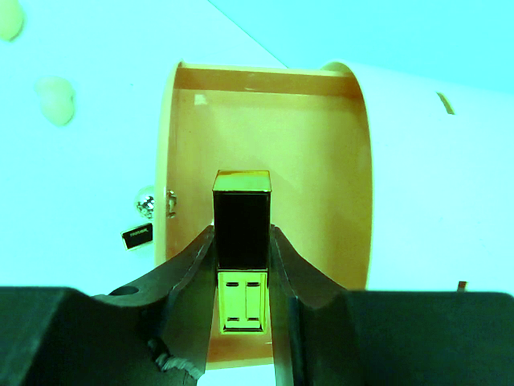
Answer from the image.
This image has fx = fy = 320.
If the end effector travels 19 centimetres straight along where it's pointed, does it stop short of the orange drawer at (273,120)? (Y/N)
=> N.
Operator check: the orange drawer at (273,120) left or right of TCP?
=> Right.
